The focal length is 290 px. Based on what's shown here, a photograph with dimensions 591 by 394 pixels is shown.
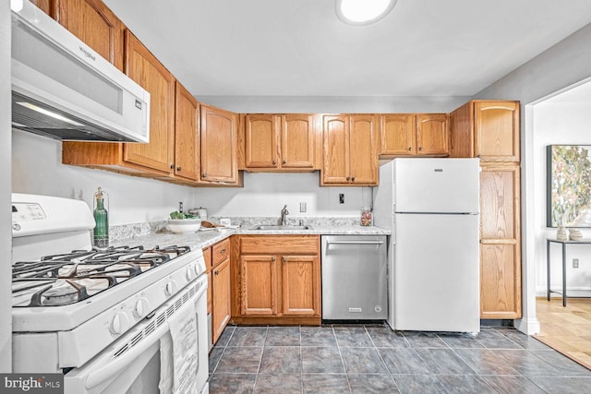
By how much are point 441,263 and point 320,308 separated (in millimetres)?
1137

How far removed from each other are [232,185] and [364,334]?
6.26ft

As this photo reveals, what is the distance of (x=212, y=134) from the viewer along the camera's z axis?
9.06 feet

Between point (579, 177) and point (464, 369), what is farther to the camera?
point (579, 177)

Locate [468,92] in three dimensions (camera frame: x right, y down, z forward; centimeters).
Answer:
(192, -116, 317)

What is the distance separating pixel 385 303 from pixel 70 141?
2.64 m

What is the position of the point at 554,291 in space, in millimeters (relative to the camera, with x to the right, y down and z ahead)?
(2999, 1091, 3309)

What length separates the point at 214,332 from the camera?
2.12m

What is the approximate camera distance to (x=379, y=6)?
1.75m

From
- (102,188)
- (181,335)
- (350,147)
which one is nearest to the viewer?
(181,335)

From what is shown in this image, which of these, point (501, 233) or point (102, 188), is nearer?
point (102, 188)

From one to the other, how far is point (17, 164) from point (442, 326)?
9.98 ft

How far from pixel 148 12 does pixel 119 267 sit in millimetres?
1663

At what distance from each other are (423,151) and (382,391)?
2296 mm

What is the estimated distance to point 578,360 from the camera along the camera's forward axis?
2025 millimetres

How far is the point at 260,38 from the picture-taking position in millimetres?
2115

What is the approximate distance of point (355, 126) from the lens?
9.98 feet

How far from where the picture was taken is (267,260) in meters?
2.65

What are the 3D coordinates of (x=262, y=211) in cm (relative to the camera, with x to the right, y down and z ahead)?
(-38, 17, 330)

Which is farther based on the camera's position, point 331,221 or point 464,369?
point 331,221

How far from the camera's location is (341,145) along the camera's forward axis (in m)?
3.04

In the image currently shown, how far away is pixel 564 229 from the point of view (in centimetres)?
320

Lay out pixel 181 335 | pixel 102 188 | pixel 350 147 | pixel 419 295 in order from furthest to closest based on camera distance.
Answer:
1. pixel 350 147
2. pixel 419 295
3. pixel 102 188
4. pixel 181 335
